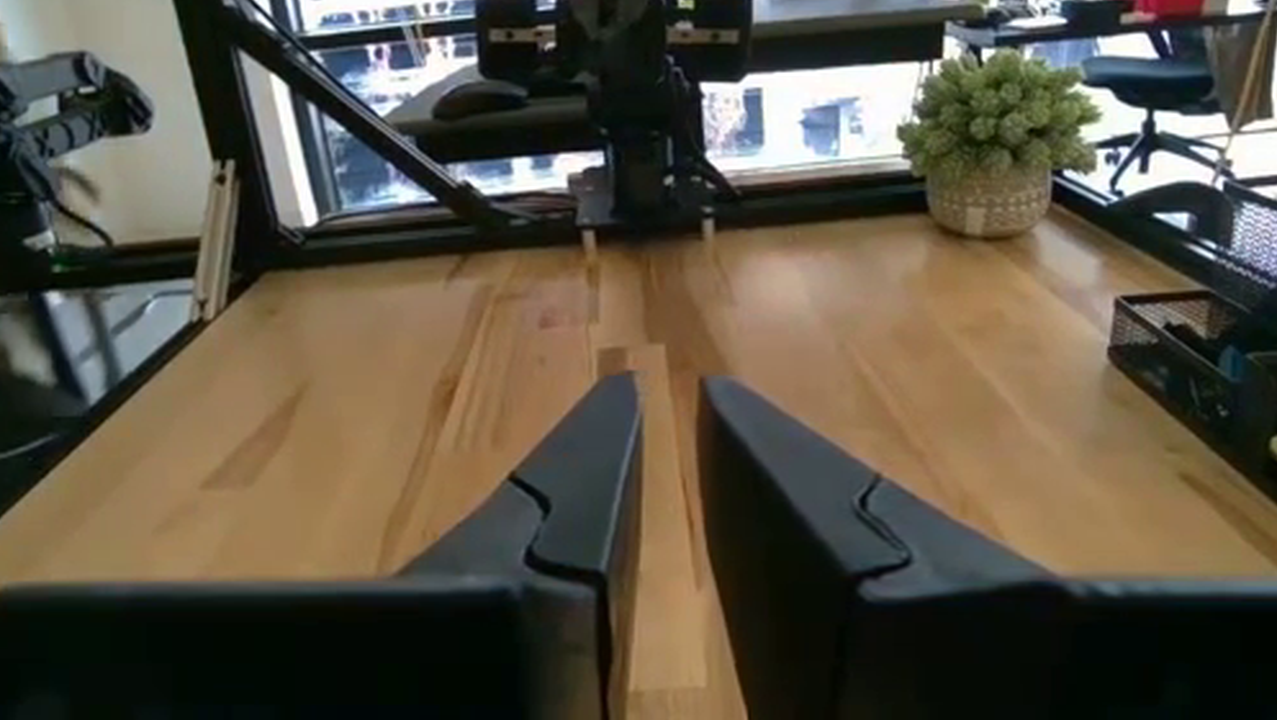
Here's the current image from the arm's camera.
If something struck the plant on its right as seen in the photo, would the plant move toward the edge or the middle of the frame?

the middle

Say the plant is blown rightward. Does it drift toward the middle or the edge of the image?

the edge

